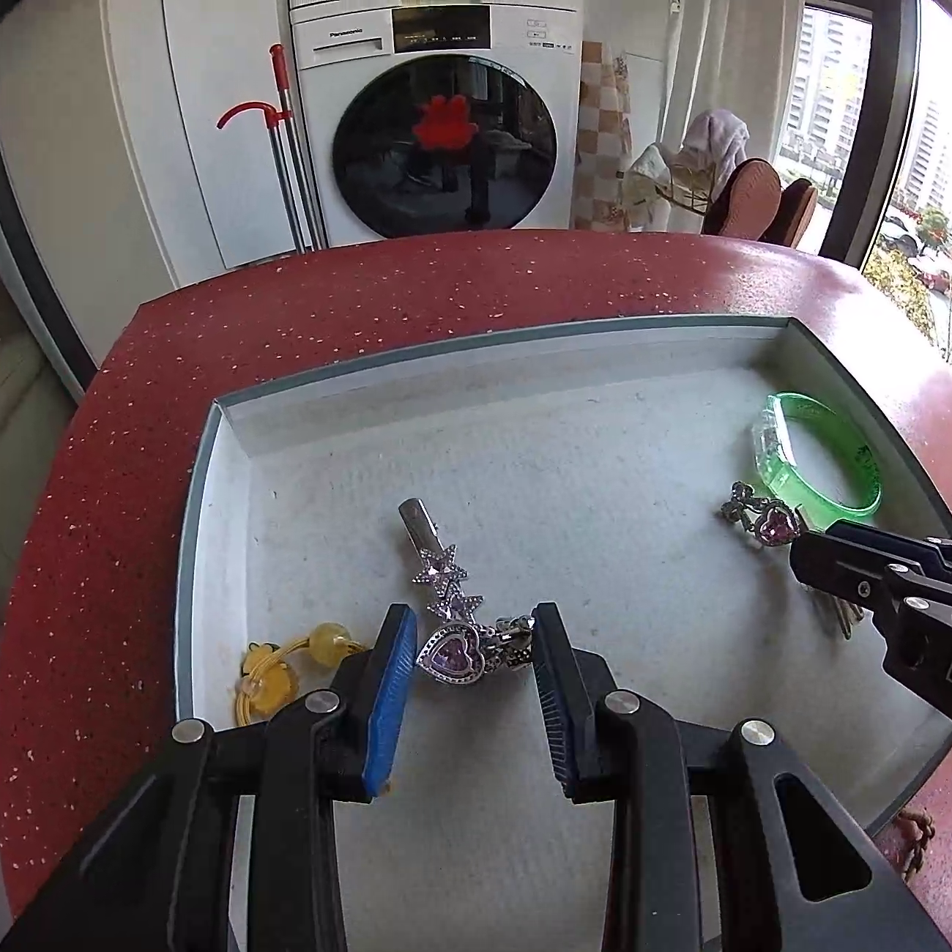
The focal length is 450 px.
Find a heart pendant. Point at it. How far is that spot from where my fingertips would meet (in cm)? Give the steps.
Where the fingertips would meet: at (473, 618), depth ≈ 13.1 cm
Heart pendant: at (451, 656), depth ≈ 12.4 cm
Forward = object depth - fingertip depth = 12.4 - 13.1 = -0.7 cm
Right of the fingertips ≈ -0.6 cm
Down from the fingertips ≈ 1.0 cm
Straight-line distance = √(forward² + right² + down²) = √((-0.7)² + (-0.6)² + 1.0²) = 1.4 cm
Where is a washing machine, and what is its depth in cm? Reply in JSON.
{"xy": [439, 113], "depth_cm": 67.8}
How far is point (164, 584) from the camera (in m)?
0.150
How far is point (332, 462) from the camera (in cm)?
17.4
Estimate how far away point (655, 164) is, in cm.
64.5
